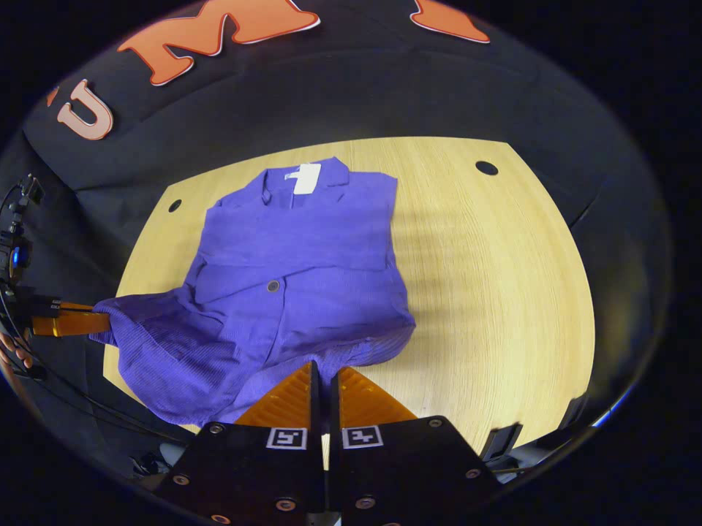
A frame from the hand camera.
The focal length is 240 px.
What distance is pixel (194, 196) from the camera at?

It's about 531 millimetres away.

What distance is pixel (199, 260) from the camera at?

It's about 360 millimetres away.

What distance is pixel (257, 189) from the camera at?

It's about 463 millimetres away.

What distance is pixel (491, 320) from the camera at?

It's about 278 millimetres away.

